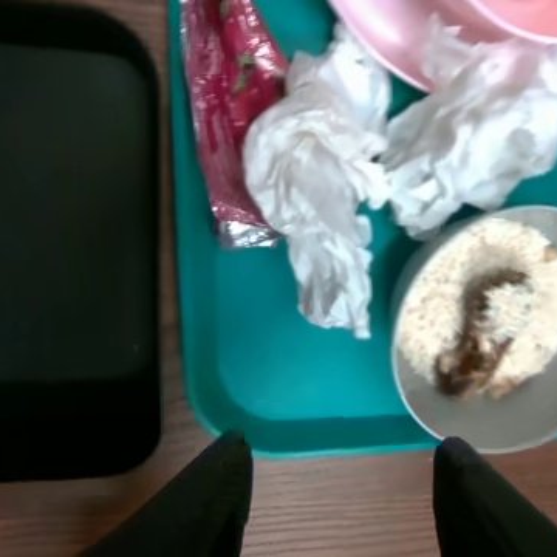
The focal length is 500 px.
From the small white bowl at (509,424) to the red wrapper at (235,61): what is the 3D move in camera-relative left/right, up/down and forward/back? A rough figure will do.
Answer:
13 cm left; 16 cm up; 6 cm back
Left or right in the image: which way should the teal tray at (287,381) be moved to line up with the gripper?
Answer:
right
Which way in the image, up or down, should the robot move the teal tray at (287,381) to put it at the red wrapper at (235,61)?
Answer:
up
